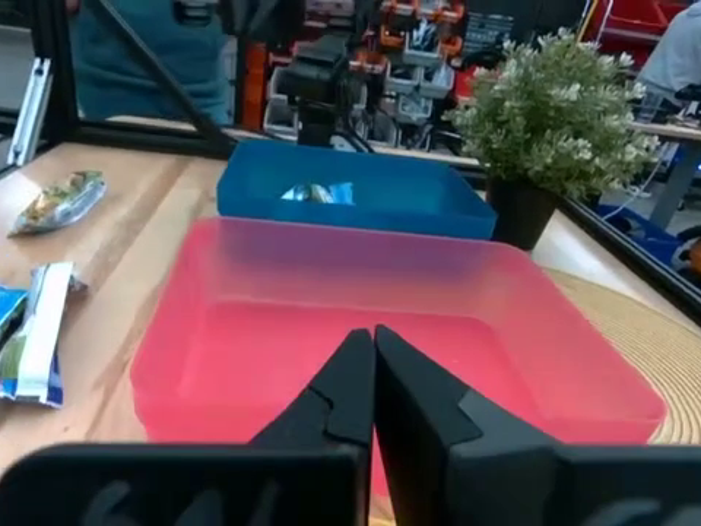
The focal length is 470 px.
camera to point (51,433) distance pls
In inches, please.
9.4 inches

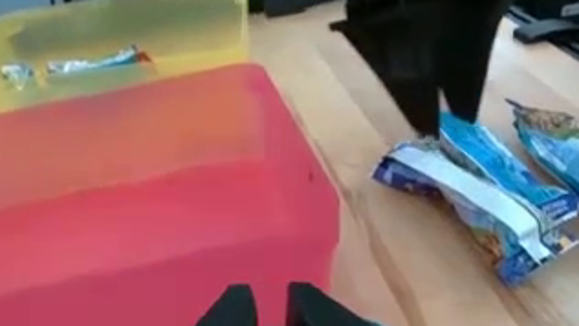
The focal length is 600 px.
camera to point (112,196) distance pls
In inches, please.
15.8 inches

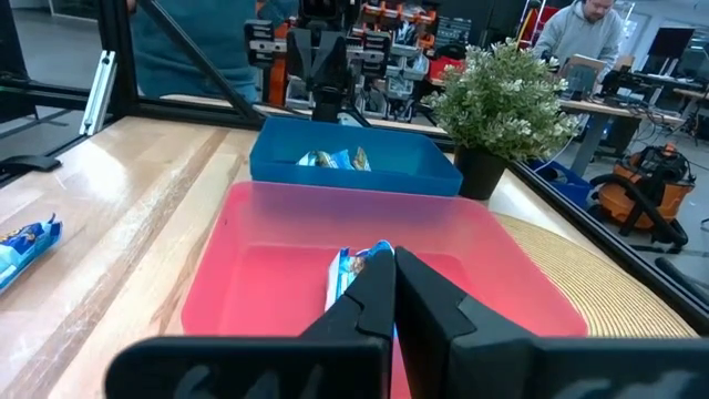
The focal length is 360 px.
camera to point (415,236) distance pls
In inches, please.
15.1 inches

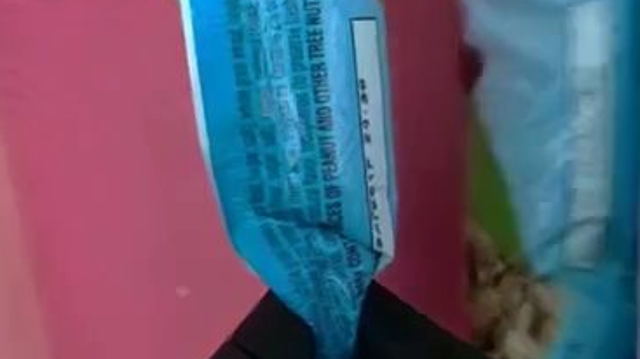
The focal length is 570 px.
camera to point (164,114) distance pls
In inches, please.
4.8 inches

